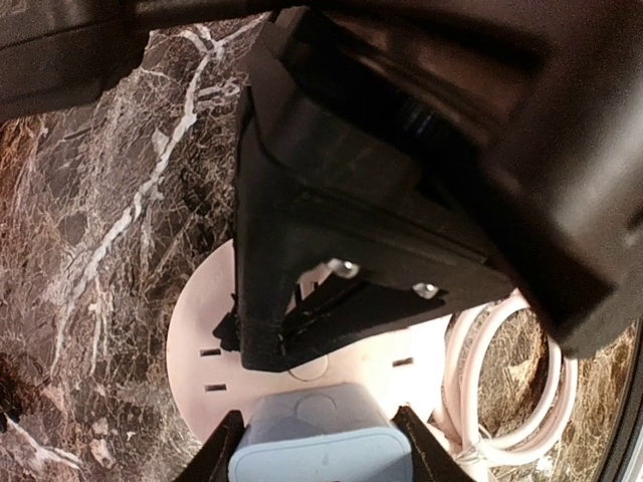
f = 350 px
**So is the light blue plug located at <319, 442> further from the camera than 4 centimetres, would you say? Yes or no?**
Yes

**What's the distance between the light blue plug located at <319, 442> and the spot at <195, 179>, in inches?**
4.8 inches

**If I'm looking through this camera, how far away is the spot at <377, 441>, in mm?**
68 millimetres

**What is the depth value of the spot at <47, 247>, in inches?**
5.3 inches

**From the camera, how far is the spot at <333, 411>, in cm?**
8.4 centimetres

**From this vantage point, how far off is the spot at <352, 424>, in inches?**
2.9 inches

